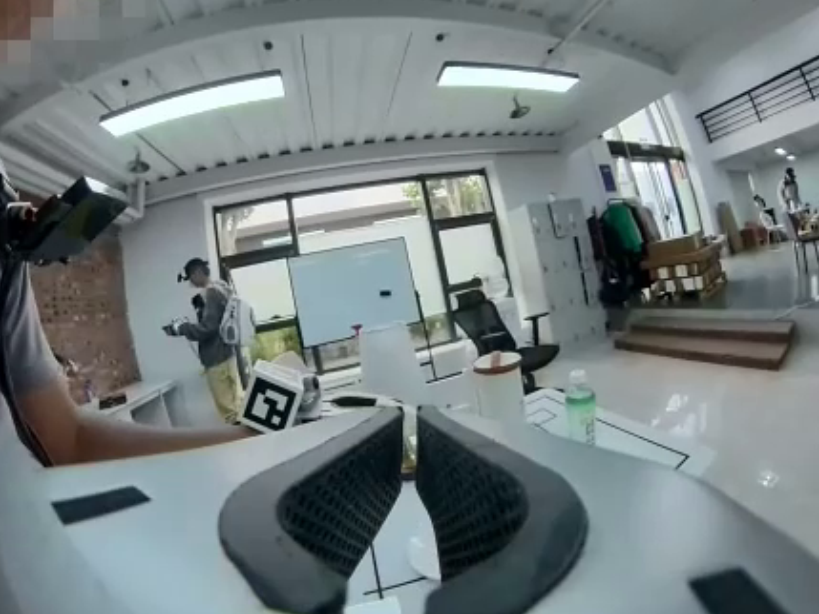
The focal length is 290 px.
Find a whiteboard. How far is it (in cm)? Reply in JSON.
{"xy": [356, 285], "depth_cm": 281.2}
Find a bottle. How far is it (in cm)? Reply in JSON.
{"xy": [581, 399], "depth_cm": 49.2}
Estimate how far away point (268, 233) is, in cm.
323.7
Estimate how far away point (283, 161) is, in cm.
296.1
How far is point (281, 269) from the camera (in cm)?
326.3
